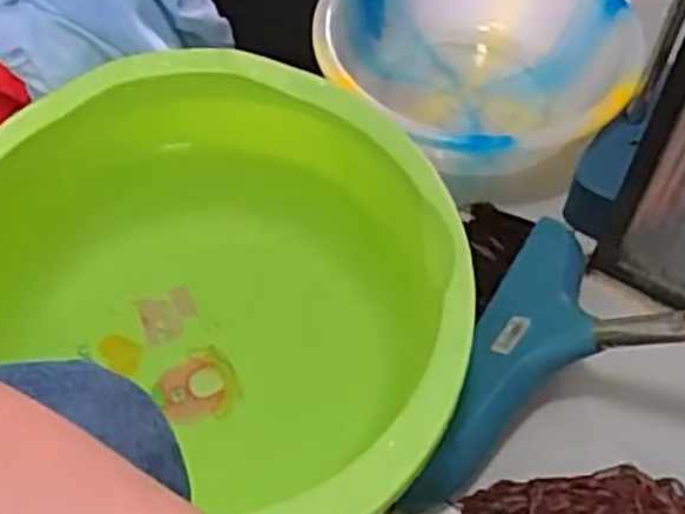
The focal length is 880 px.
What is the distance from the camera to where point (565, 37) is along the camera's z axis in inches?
41.41

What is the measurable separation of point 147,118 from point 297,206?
168mm

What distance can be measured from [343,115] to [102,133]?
0.236 m

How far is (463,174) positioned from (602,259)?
7.11 inches

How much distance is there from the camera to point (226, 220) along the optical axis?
0.873 meters

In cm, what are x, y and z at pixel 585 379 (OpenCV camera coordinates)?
(22.8, 11.4, 86.1)

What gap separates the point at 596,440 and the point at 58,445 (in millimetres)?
645

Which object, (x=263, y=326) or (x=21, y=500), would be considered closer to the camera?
(x=21, y=500)

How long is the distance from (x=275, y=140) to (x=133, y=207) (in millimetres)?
163

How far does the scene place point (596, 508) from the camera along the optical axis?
2.495ft

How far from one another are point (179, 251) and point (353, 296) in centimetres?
18.2

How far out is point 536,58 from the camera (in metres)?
1.074

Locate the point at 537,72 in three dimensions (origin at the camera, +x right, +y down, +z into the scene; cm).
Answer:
(23.3, -22.2, 107.5)

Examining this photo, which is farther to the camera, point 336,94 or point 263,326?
point 263,326

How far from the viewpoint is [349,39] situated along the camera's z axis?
1001 millimetres

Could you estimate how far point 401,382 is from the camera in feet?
2.770

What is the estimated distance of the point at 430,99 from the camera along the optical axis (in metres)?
1.068

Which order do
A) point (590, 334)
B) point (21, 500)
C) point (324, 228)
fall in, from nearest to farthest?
1. point (21, 500)
2. point (590, 334)
3. point (324, 228)

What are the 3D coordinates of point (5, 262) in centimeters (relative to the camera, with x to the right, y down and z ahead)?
(-34.1, 0.6, 86.8)

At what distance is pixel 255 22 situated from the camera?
1001 mm

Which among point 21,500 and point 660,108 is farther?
point 660,108

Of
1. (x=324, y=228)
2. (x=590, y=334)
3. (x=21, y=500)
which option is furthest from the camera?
(x=324, y=228)

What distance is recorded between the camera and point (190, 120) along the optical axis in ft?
2.714
